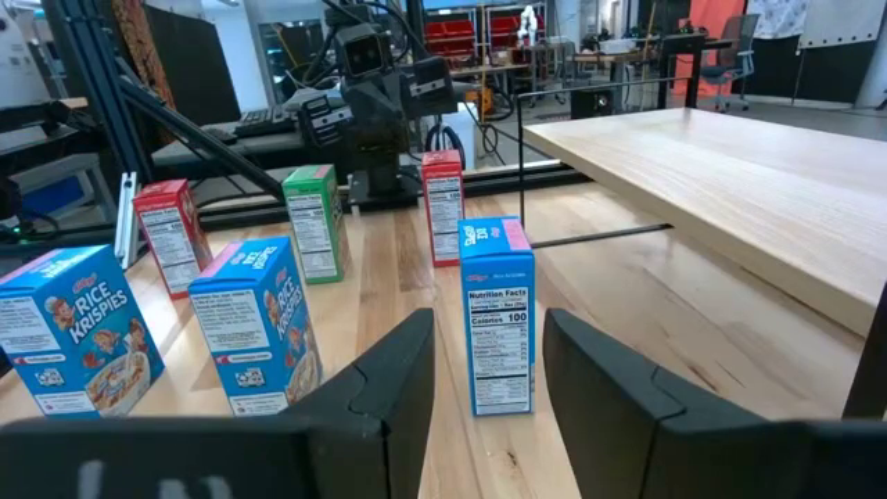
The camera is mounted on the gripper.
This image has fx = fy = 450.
**Question:** Looking at this picture, how long is the green box located at 309,185, in m? Reply in plain English.
**Answer:** Taking its longest dimension, the green box located at 309,185 measures about 0.133 metres.

**Question:** Tell me how far into the scene the red box located at 161,203 sits, measured from the camera. In m, please. Reply in plain English.
**Answer:** The distance between the camera and the red box located at 161,203 comes out to 0.482 metres.

**Question:** I'm curious how wide the green box located at 309,185 is. In m, please. Reply in plain English.
**Answer:** The real width of the green box located at 309,185 is roughly 0.053 metres.

**Question:** Checking: how far is the green box located at 309,185 from my camera right now, in m? Reply in plain English.
**Answer:** The distance from the camera to the green box located at 309,185 is 0.475 metres.

